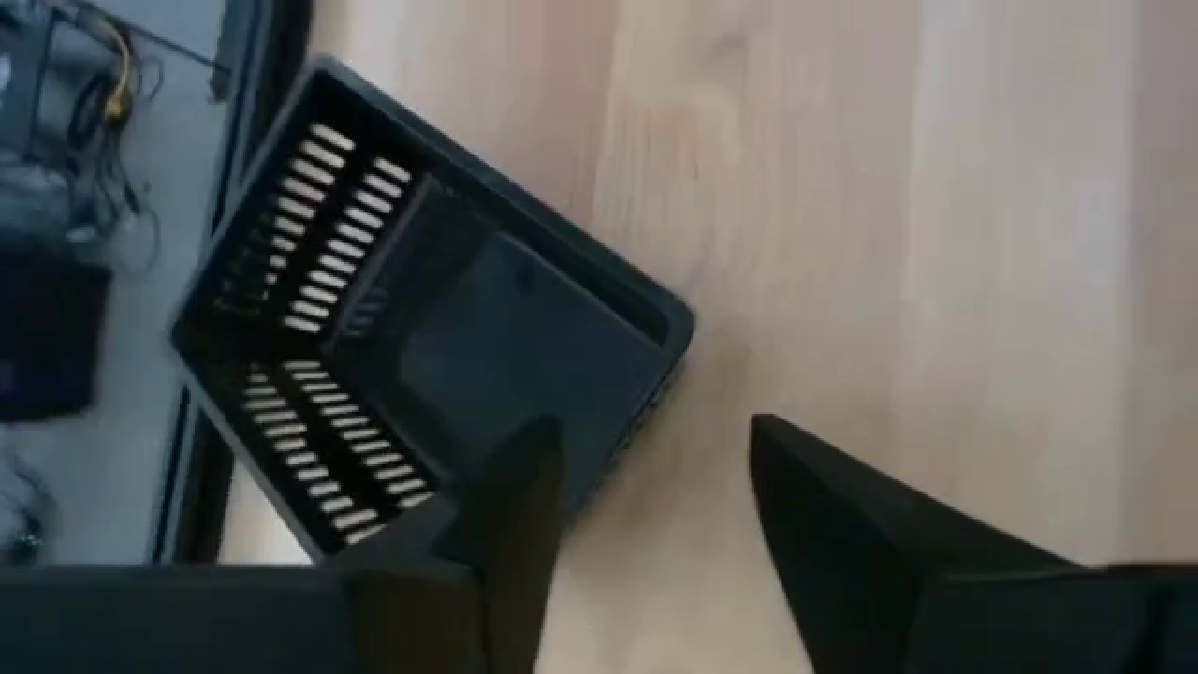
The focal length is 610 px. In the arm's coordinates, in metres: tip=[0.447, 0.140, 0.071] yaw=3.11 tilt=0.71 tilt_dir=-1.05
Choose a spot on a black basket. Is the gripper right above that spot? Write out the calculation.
Black basket: at (409, 317)
Going straight down, the gripper lands at: (741, 464)
Offset right in the image ≈ -0.124 m
Offset up in the image ≈ 0.057 m
Image right, in the arm's axes = (cos(yaw), sin(yaw)) = (cos(3.11), sin(3.11)) = (-1.000, 0.032)
Image up, in the arm's axes = (-sin(yaw), cos(yaw)) = (-0.032, -1.000)
Move = offset right × image right + offset up × image up = -0.124 × (-1.000, 0.032) + 0.057 × (-0.032, -1.000) = (0.122, -0.061) m
Goal = tip + move = (0.447, 0.140) + (0.122, -0.061) = (0.569, 0.079) m
Length of the move = √(0.122² + (-0.061)²) = 0.136 m
Lined up (within 0.02 m)? 0.136 ≥ 0.02, so no
